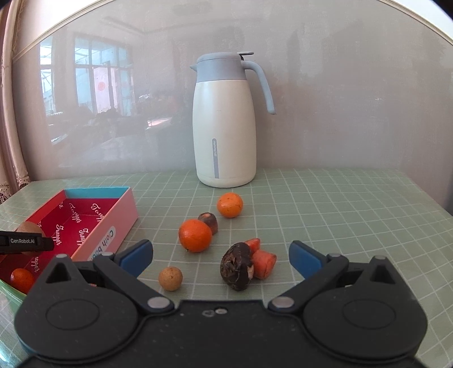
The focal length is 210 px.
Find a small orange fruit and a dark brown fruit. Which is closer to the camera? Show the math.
Small orange fruit: pixel (195, 234), depth ≈ 24.5 cm
Dark brown fruit: pixel (236, 266), depth ≈ 19.1 cm
Compare the depths: 19.1 < 24.5
Closer: dark brown fruit
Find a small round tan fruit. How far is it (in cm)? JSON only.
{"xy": [170, 276], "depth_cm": 20.1}
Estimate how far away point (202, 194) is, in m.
0.41
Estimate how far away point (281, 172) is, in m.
0.48
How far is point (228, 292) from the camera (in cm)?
20.5
